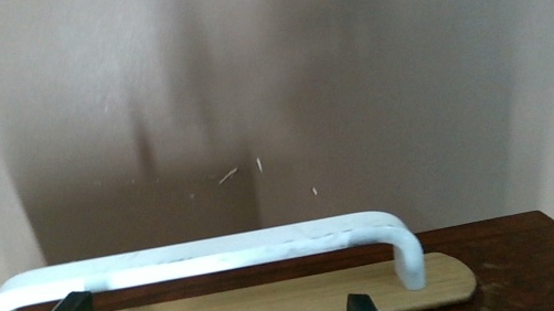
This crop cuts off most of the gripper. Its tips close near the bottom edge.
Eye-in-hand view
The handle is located 0.02m from the end effector's fingertips.
